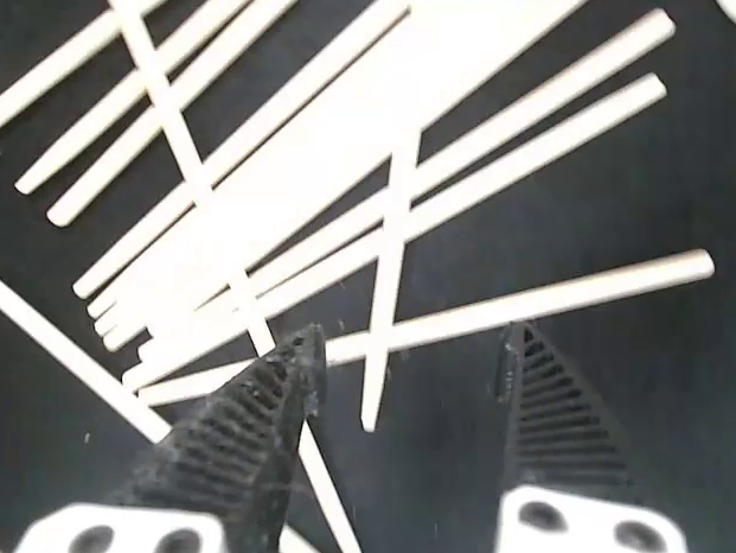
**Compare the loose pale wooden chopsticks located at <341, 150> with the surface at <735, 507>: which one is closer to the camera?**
loose pale wooden chopsticks located at <341, 150>

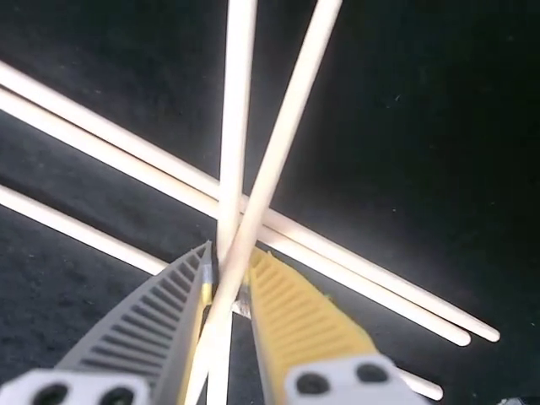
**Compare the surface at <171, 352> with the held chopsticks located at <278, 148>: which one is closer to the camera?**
surface at <171, 352>

